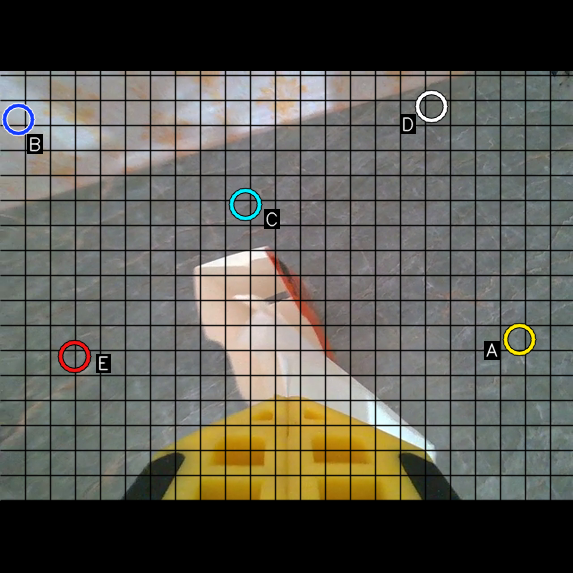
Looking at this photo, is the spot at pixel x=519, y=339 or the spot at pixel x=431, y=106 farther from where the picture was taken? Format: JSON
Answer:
{"estimate": "spot at pixel x=431, y=106"}
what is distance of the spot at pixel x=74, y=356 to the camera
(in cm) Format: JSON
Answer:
{"estimate_cm": 36.9}
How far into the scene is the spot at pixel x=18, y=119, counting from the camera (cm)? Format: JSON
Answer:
{"estimate_cm": 36.0}
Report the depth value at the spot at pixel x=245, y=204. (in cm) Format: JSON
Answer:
{"estimate_cm": 40.3}
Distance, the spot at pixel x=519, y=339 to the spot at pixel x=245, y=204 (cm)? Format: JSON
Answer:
{"estimate_cm": 30.7}
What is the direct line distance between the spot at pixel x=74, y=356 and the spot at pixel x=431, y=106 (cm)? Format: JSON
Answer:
{"estimate_cm": 49.3}
